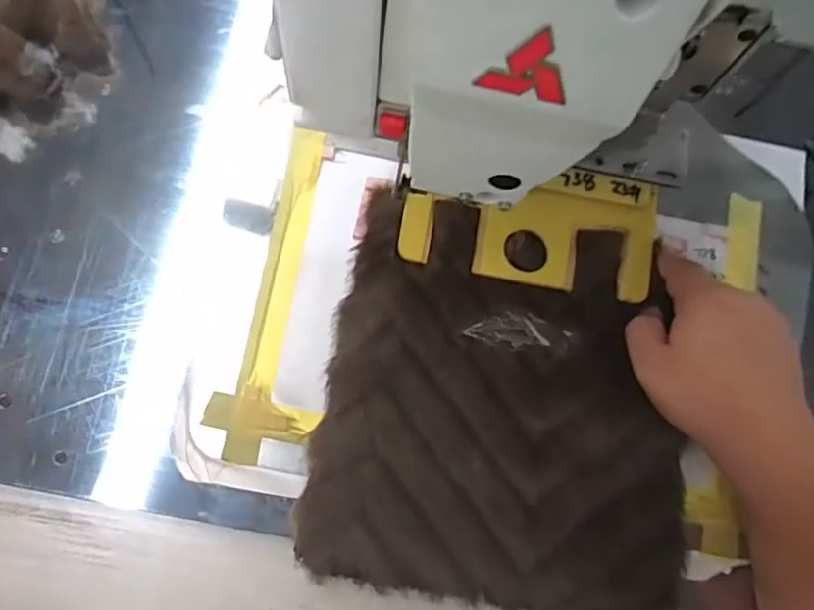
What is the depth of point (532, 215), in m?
0.418
